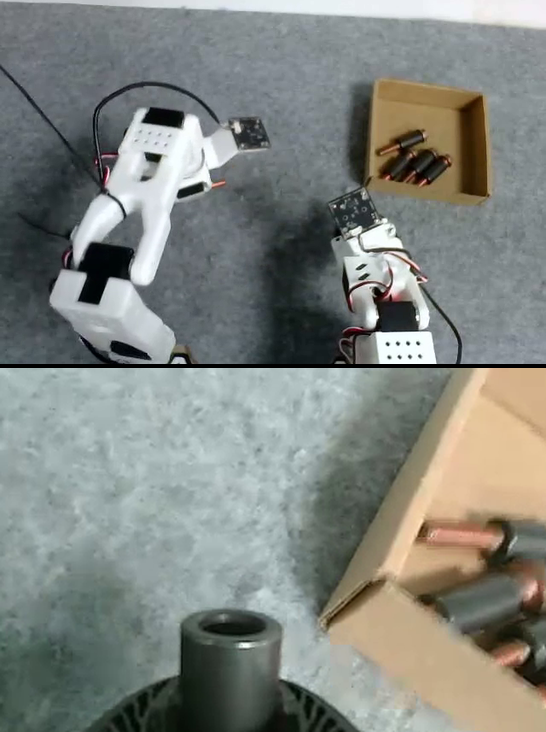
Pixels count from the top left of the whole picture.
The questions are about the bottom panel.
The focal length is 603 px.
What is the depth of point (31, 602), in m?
0.162
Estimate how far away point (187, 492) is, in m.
0.194
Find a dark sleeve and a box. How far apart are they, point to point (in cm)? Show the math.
Dark sleeve: pixel (232, 662), depth ≈ 10.7 cm
Box: pixel (446, 662), depth ≈ 17.3 cm
Gap across the image ≈ 5.9 cm
Depth gap = 17.3 - 10.7 = 6.6 cm
Total distance = sqrt(gap across the image^2 + depth gap^2) = sqrt(5.9^2 + 6.6^2) = 8.9 cm
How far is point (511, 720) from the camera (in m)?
0.179
